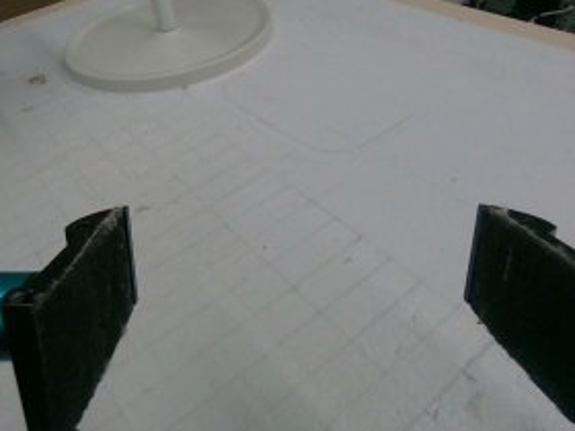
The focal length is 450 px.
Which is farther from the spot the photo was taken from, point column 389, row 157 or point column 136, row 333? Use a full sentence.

In this photo, of point column 389, row 157 and point column 136, row 333, the more distant one is point column 389, row 157.

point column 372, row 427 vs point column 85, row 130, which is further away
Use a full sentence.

Of the two, point column 372, row 427 and point column 85, row 130, the farther is point column 85, row 130.

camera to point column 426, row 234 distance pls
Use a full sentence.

The distance between the lens and point column 426, row 234 is 239 mm.

